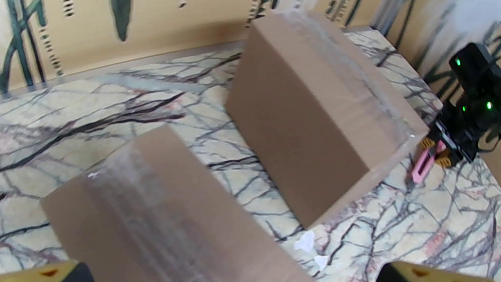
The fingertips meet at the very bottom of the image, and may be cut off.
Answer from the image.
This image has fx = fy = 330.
Operator: Where does the box @ 327,125 sit laterally compared with the fingertips? In m, please. No need to be exact. Format: JSON Use signs: + is right.
Robot: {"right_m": 0.11}
Operator: Estimate how much forward motion is left before the fingertips draw level with the box @ 327,125. In m, please. No need to be exact. Format: JSON
Robot: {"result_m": 0.23}
